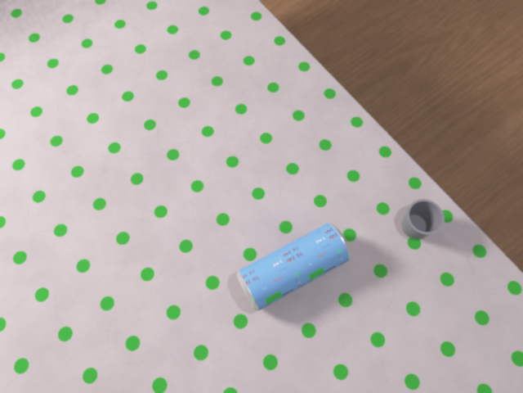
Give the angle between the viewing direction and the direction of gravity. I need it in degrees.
~19 deg
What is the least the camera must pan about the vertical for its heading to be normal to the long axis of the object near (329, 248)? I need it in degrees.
~28 deg
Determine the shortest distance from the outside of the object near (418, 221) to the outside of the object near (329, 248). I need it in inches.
~3.2 inches
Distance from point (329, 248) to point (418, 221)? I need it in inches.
~5.6 inches
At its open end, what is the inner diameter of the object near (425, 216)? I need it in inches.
~1.6 inches
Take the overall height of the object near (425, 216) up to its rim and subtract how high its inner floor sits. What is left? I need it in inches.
~1.5 inches
